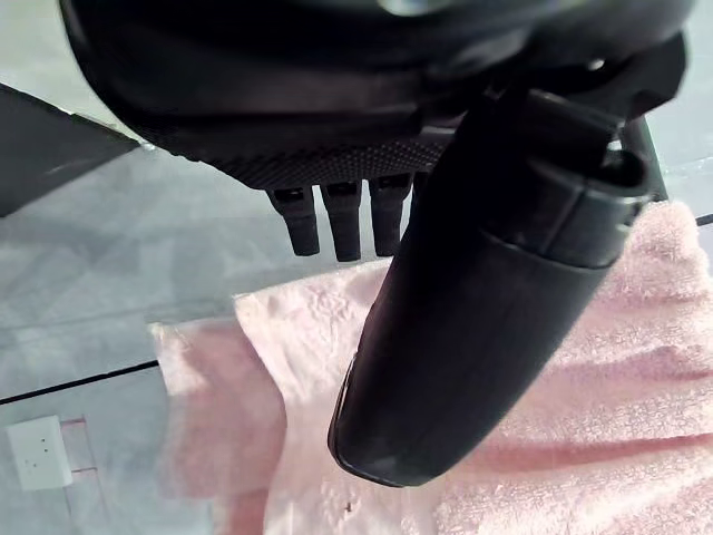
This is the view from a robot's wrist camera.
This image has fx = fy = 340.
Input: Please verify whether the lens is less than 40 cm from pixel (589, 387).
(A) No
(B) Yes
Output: B
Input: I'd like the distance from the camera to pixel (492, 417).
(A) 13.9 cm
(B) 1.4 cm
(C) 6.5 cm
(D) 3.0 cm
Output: C
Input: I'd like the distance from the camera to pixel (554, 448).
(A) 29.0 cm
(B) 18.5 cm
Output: B
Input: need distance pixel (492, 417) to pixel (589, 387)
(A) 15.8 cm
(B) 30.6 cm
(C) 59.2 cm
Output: A
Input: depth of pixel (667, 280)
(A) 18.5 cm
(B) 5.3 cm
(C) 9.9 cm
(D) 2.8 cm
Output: A
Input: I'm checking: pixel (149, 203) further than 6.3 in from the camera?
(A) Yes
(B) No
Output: A
